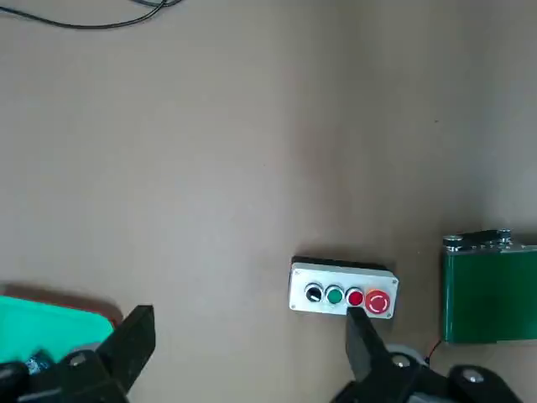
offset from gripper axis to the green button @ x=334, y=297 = Right: 10 centimetres; down: 14 centimetres
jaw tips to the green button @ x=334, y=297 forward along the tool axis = 35 centimetres
